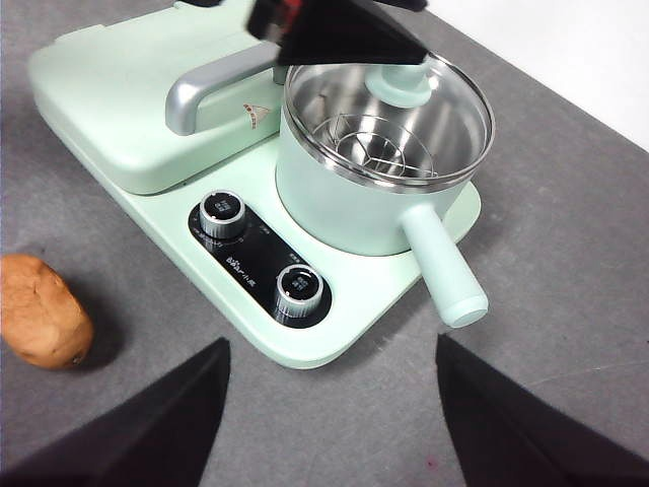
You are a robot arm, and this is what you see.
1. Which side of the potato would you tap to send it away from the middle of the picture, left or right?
Right
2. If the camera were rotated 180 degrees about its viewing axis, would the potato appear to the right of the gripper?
Yes
